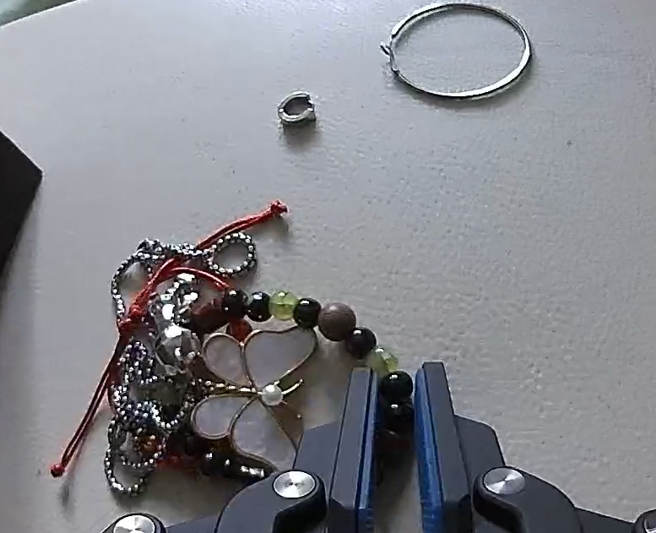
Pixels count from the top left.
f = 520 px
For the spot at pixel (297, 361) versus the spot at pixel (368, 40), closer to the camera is the spot at pixel (297, 361).
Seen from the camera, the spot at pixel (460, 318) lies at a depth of 5.2 inches.
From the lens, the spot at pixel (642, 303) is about 4.7 inches away.
